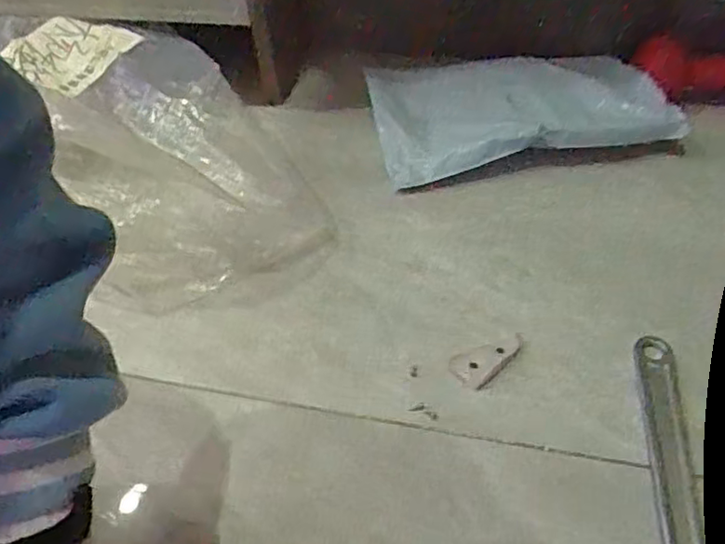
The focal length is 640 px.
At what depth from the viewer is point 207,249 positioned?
1.894 ft

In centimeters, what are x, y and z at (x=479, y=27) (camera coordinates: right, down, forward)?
(14.7, -30.7, 80.9)

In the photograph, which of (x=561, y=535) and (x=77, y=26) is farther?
(x=77, y=26)

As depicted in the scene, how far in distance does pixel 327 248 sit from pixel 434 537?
0.872 ft

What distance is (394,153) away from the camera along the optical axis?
2.112 ft

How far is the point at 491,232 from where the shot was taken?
1.900 ft

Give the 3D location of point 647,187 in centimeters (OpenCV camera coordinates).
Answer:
(27.2, -8.1, 61.7)

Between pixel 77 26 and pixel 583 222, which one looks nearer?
pixel 583 222

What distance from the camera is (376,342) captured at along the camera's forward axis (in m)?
0.501

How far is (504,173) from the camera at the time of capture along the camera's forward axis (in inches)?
24.58

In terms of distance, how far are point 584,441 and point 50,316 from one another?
0.341 metres

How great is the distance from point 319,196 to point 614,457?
0.349 meters

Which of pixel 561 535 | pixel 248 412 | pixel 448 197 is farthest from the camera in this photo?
pixel 448 197

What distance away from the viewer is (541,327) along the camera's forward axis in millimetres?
494

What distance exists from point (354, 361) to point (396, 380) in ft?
0.127

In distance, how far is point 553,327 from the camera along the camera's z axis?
19.47 inches

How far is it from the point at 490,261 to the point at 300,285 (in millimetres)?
164

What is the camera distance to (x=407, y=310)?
516mm

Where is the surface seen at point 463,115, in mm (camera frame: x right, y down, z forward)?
(103, -160, 657)

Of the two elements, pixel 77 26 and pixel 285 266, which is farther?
pixel 77 26

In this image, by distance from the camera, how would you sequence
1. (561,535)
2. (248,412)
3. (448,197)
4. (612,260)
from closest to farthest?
1. (561,535)
2. (248,412)
3. (612,260)
4. (448,197)

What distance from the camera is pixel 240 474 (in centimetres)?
43.4

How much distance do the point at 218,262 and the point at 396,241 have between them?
6.23 inches
